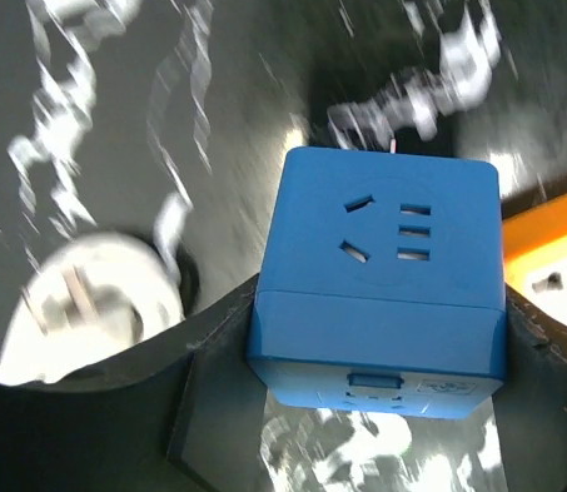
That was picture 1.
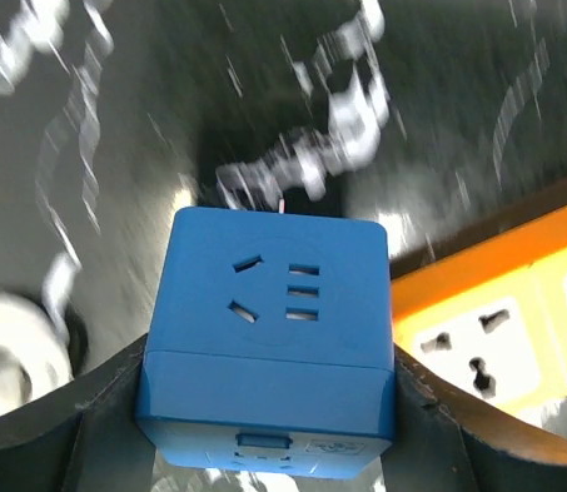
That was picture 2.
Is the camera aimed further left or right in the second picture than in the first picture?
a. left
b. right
b.

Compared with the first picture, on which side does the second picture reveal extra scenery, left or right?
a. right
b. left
a.

